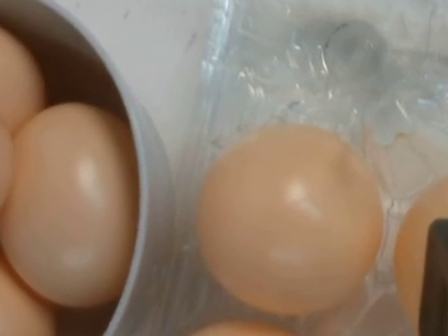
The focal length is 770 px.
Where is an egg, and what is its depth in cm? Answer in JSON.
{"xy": [290, 211], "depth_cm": 16.8}
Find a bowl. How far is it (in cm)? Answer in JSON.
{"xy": [79, 73], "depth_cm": 21.5}
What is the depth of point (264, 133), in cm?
18.3
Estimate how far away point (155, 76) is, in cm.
22.8
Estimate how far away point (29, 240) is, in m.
0.184
